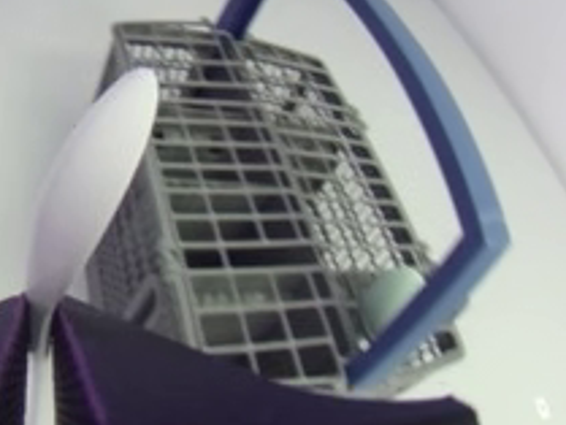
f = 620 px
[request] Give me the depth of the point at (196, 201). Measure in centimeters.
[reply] 27.5 centimeters.
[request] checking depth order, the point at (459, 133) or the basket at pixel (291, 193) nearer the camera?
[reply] The point at (459, 133).
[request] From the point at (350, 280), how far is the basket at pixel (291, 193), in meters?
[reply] 0.051 meters.
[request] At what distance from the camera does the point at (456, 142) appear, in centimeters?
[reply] 21.1 centimeters.
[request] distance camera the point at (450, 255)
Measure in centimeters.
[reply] 20.7 centimeters.
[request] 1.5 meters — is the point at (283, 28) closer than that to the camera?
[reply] Yes.
